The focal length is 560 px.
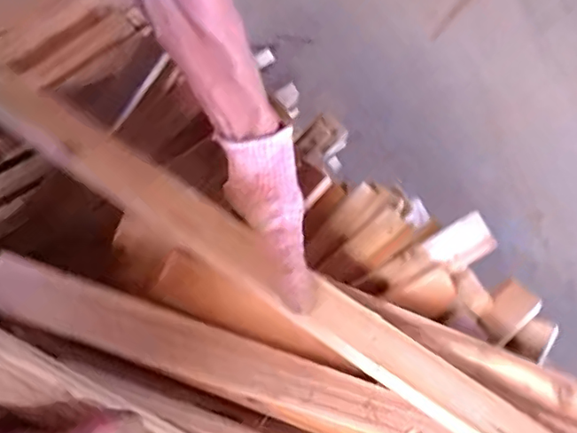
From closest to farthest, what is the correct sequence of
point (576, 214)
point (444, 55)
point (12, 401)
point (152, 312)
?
point (12, 401)
point (152, 312)
point (576, 214)
point (444, 55)

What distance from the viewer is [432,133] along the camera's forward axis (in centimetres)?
176.6

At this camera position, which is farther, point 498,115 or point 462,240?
point 498,115

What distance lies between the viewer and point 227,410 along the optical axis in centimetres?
46.2

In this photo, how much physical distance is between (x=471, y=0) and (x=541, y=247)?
0.84 meters

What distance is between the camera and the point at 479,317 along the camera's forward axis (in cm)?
60.1

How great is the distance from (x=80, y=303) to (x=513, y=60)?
175.1 centimetres

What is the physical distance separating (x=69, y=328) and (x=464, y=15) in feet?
5.86

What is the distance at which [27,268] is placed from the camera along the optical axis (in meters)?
0.42

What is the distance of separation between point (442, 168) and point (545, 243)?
0.36 m

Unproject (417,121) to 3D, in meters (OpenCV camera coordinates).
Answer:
(0.397, -0.292, 1.776)

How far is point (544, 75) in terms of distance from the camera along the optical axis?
5.950 ft

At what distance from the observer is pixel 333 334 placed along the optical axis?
1.445 feet

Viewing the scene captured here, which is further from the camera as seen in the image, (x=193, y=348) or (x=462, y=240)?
(x=462, y=240)

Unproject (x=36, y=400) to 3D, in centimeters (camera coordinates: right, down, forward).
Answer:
(-17.9, 13.1, 38.5)

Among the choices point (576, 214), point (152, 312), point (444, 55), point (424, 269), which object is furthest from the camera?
point (444, 55)

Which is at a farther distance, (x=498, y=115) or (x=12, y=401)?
(x=498, y=115)

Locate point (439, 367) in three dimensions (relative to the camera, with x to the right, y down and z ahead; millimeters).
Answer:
(121, 123, 450)

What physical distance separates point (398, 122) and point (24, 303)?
150.9cm

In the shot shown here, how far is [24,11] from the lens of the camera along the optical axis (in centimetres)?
178.1

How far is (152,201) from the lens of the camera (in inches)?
18.31

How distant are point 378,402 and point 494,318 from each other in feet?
0.71

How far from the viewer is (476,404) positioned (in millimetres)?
442
